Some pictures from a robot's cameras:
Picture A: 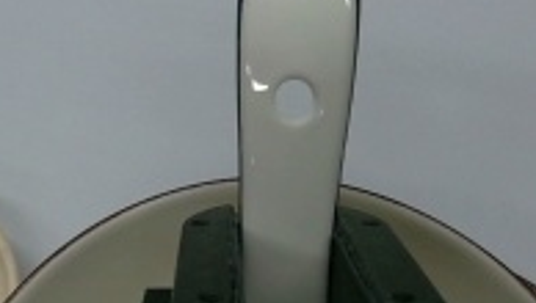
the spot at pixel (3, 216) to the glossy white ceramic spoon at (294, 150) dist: 0.129 m.
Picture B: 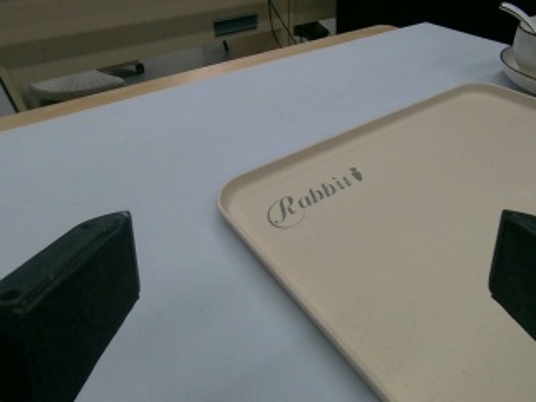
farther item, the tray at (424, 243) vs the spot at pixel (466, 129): The spot at pixel (466, 129).
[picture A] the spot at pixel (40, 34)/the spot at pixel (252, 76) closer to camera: The spot at pixel (252, 76).
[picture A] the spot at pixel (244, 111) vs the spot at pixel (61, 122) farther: The spot at pixel (61, 122).
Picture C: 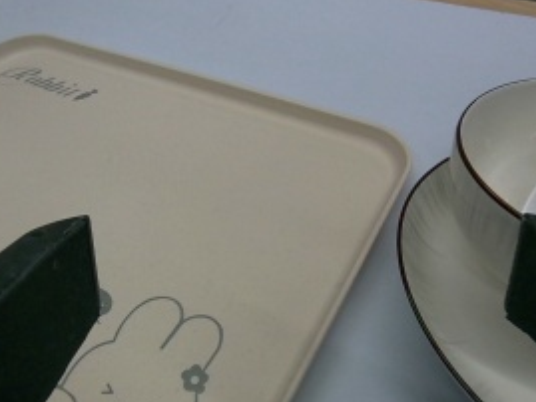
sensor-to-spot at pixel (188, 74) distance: 0.333 m.
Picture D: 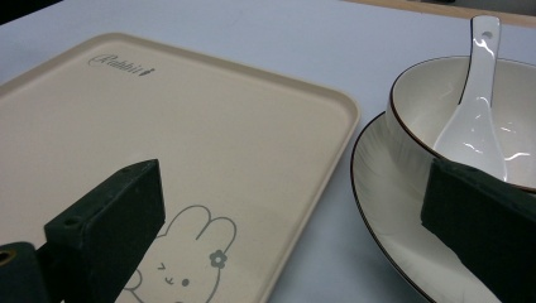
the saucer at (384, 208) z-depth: 0.182 m.
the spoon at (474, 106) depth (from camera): 0.183 m.
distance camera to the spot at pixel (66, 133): 0.264 m.
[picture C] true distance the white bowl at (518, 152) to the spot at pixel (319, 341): 0.131 m.
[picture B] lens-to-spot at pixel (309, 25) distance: 1.560 m.
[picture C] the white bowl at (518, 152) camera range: 0.207 m.
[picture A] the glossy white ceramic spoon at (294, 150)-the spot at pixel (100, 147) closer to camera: The glossy white ceramic spoon at (294, 150).
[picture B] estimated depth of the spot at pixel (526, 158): 0.328 m.
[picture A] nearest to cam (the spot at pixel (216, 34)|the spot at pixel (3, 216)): The spot at pixel (3, 216).
